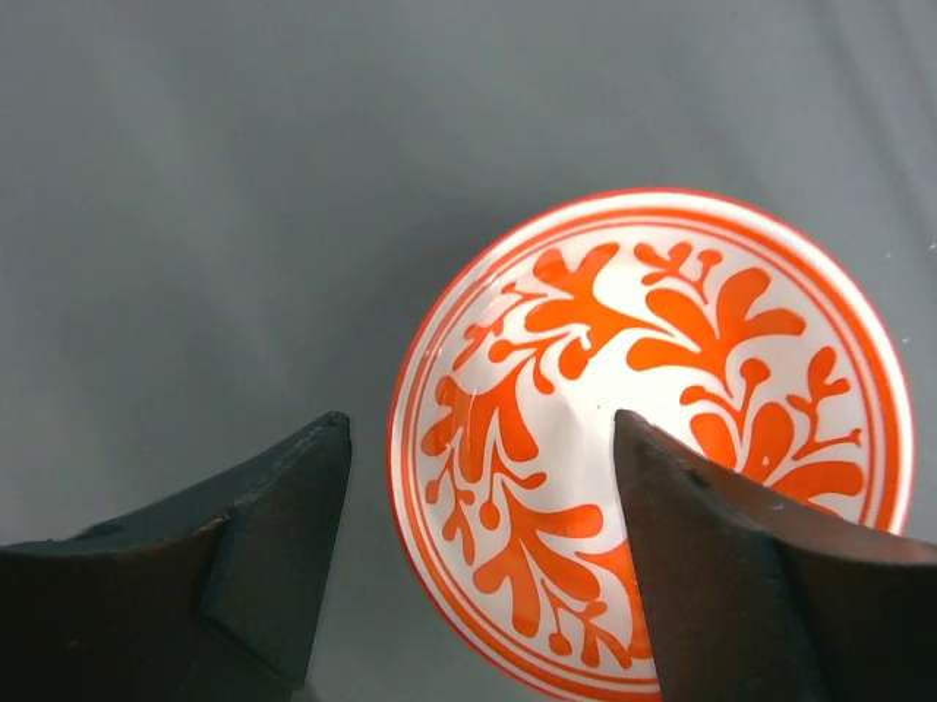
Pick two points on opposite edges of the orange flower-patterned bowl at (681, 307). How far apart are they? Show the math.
Physical size: about 11.4 cm
Opposite edges: (418, 574), (851, 282)
Size in pixels = sqrt((851 - 418)^2 + (574 - 282)^2) = 522 px
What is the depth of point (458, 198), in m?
0.177
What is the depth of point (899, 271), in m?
0.180
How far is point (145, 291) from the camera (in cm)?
17.7
